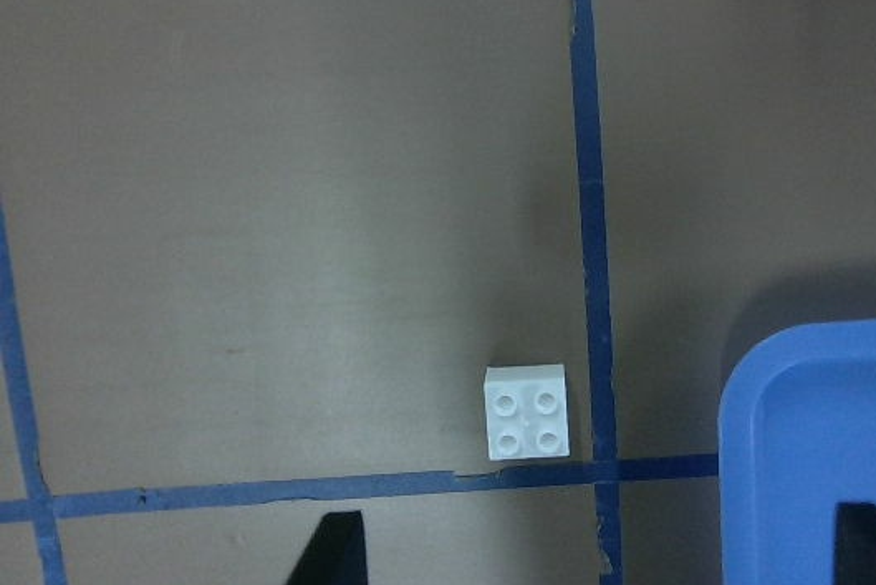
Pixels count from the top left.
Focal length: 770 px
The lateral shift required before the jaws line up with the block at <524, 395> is 0.018m to the left.
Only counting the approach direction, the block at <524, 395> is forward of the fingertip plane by 0.139m.
